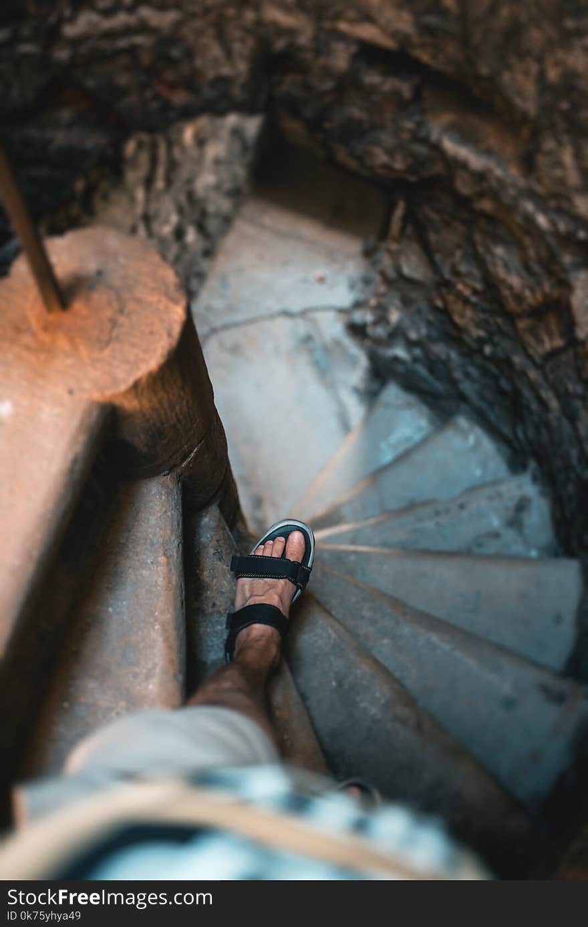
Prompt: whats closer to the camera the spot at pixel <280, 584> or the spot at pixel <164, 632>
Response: The spot at pixel <164, 632>.

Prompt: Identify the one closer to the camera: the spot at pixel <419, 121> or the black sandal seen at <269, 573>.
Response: The black sandal seen at <269, 573>.

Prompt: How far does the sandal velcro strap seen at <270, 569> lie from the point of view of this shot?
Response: 1.25 m.

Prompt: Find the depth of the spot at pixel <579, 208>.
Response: 1.38 m.

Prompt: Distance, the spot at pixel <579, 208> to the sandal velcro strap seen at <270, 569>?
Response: 0.76 m.

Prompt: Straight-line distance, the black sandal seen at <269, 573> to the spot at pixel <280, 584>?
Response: 0.02 m.

